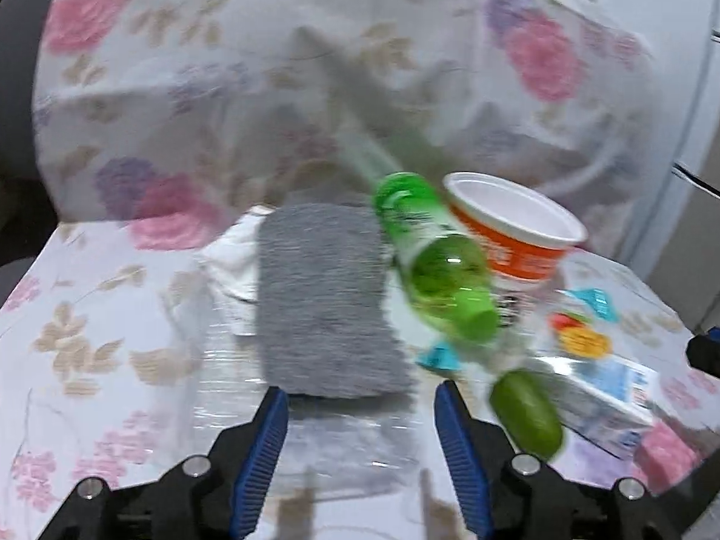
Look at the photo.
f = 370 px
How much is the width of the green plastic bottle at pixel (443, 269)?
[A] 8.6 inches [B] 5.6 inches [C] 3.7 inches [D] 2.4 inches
[D]
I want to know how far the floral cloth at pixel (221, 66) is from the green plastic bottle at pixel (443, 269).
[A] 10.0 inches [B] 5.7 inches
[A]
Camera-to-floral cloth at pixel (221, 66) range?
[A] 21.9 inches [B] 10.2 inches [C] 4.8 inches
[B]
